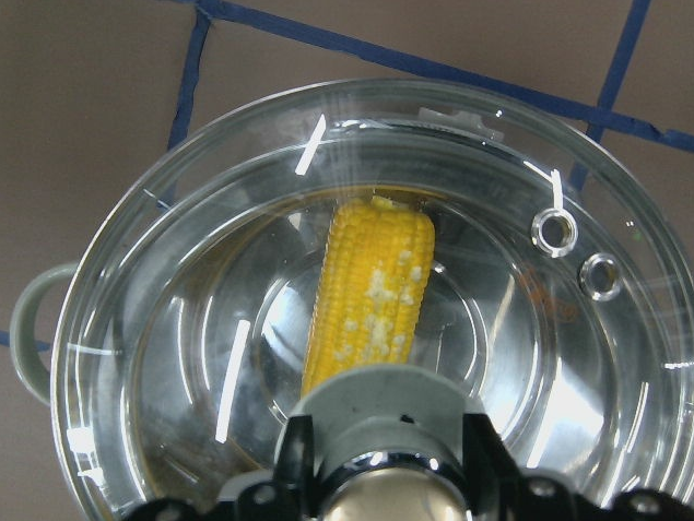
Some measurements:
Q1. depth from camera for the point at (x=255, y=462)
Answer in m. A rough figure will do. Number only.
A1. 0.28

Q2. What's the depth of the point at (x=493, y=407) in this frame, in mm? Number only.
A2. 288

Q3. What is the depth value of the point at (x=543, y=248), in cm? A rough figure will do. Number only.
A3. 21

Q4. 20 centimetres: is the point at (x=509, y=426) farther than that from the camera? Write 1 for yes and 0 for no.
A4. 1

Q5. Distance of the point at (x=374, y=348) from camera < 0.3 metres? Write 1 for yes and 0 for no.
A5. 1

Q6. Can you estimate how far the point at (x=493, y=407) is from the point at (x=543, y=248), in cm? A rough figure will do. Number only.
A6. 12

